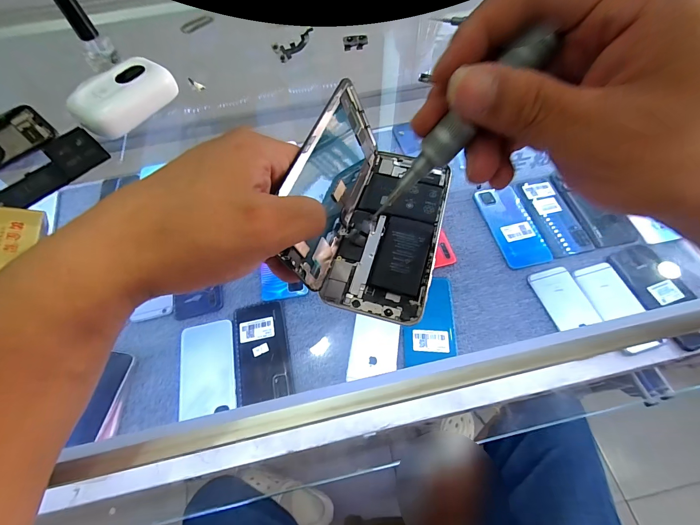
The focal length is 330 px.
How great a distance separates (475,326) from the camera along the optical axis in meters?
0.49

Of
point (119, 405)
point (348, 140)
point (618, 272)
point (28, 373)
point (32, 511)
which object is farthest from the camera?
point (618, 272)

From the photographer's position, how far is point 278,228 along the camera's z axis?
5.80 inches

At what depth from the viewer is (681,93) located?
11.9 centimetres

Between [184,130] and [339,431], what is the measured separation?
2.102ft

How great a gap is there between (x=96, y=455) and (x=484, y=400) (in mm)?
428

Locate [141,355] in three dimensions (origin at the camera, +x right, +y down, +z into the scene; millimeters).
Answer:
(-302, 134, 481)

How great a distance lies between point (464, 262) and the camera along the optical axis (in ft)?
1.76

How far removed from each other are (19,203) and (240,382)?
1.012 ft

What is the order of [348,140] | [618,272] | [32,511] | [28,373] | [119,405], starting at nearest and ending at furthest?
1. [28,373]
2. [32,511]
3. [348,140]
4. [119,405]
5. [618,272]

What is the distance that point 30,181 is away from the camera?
11.11 inches

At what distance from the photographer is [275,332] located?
0.49 metres

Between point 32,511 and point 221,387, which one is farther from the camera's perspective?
point 221,387

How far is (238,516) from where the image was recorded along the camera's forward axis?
513 mm

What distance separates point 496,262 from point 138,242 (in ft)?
1.67

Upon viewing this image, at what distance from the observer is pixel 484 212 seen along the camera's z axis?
22.66 inches

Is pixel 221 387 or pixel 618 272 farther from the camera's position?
pixel 618 272

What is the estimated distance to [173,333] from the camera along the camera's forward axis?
498 millimetres

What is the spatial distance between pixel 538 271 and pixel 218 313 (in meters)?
0.50

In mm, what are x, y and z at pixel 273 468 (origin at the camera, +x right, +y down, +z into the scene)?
(-213, 576, 928)

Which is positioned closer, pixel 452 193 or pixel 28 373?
pixel 28 373

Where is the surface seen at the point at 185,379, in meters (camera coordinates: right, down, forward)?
(-0.231, 0.164, 0.468)
